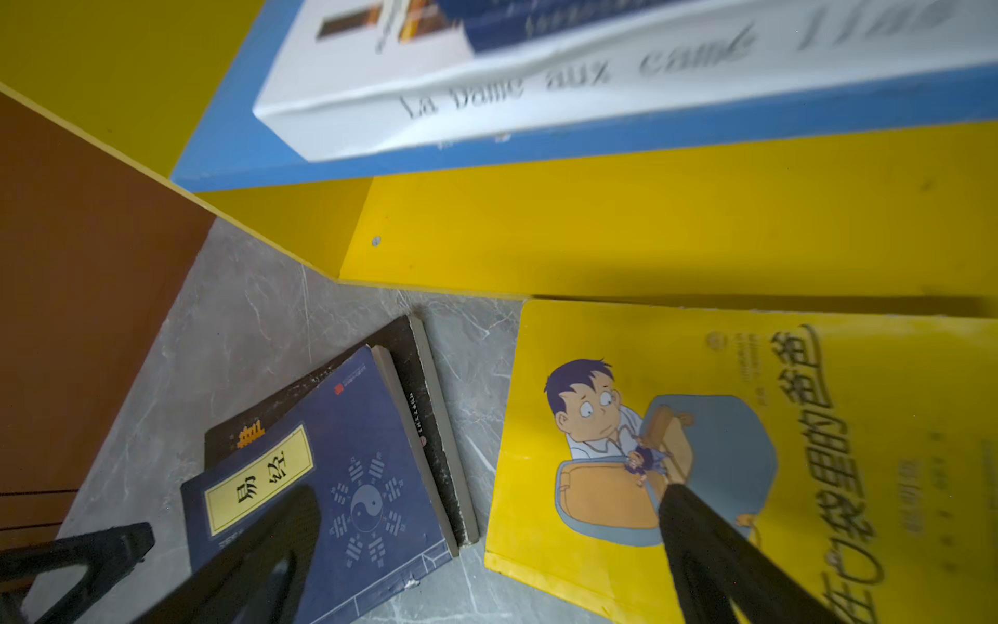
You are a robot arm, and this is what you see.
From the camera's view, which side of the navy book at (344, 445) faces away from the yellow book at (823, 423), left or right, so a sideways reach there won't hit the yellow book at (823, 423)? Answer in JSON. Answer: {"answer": "left"}
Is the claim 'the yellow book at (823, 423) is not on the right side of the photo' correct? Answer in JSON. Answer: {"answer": "no"}
